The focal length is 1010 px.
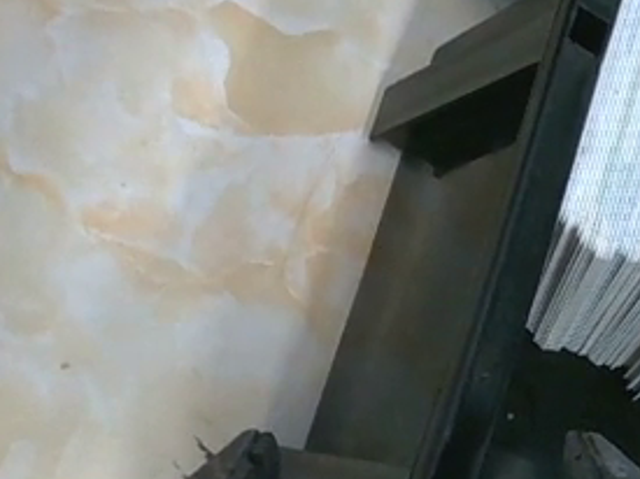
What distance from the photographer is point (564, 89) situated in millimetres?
174

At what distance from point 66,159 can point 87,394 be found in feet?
0.160

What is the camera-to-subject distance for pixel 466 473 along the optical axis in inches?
6.11

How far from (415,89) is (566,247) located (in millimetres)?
64

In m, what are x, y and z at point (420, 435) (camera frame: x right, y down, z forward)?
(0.018, 0.035, 0.175)

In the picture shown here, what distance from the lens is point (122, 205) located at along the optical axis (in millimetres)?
219

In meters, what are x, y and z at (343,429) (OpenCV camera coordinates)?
(0.005, 0.041, 0.213)

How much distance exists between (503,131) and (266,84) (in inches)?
2.50

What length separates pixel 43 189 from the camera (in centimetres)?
21.3

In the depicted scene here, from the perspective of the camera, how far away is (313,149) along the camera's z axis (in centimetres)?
23.9

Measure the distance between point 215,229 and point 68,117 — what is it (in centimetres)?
3.8

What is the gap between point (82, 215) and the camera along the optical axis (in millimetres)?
216

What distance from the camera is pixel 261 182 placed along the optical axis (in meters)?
0.233

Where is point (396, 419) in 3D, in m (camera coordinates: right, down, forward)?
(0.015, 0.034, 0.189)

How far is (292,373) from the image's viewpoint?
0.230 m

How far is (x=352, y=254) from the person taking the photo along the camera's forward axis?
0.789ft
